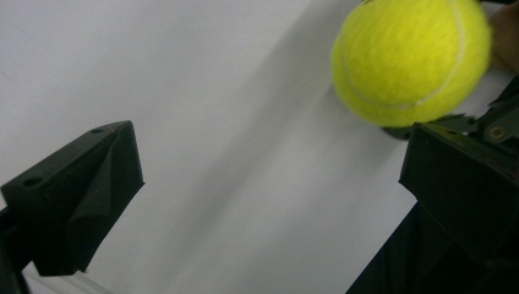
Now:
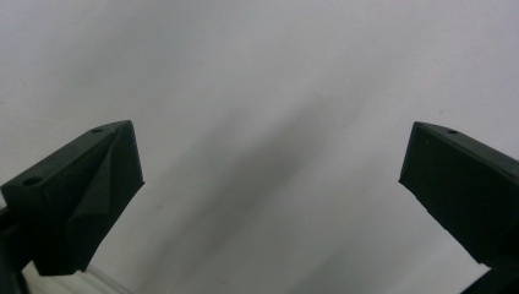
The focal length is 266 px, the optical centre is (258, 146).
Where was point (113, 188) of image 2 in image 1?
on the gripper
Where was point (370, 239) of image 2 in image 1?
[290, 222]
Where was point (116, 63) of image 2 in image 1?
[83, 116]
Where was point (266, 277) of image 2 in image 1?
[213, 263]
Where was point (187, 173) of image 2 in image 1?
[142, 187]
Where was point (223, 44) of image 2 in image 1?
[155, 93]
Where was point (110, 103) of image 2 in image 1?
hidden
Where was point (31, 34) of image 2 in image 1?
[23, 105]
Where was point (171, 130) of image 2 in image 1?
hidden
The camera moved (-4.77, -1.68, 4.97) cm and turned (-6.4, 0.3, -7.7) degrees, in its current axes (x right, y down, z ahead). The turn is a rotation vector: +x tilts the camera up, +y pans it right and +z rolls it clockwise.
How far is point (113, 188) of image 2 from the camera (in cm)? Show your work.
In image 1: it moves with the camera, so can't triangulate
Estimated depth: about 7.2 cm
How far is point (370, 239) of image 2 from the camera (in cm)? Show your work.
In image 1: (290, 222)
Lens distortion: small
Corrected for the turn = (290, 222) rotated by (6.4, -0.3, 7.7) degrees = (280, 194)
Shift in x = 280 - 370 = -90 px
Pixels from centre = 280 - 258 = 22 px
Depth = (focal length * move right - pixels from centre * move ahead) / shift = (266 * (-4.77) - 22 * 4.97) / (-90) = (-1268.82 - 109.34) / (-90) = -1378.16 / (-90) = 15.3 cm
